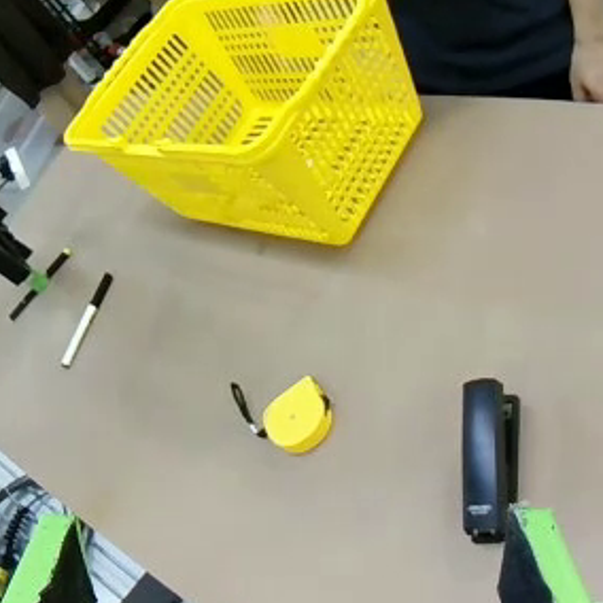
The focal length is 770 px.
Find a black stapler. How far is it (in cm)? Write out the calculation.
Position in the image: (489, 408)
Endpoints: (491, 381), (491, 542)
Apparent size = 542 - 381 = 161 px
Real size ≈ 11.8 cm
Distance = focal length * real size / apparent size = 770 * 11.8 / 161 = 56.4 cm
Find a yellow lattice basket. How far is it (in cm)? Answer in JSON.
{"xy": [319, 100], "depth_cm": 68.8}
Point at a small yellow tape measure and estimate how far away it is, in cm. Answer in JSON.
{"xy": [296, 423], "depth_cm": 66.7}
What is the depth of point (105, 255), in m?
1.028
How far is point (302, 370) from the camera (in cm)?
72.7
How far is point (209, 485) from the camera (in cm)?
70.7
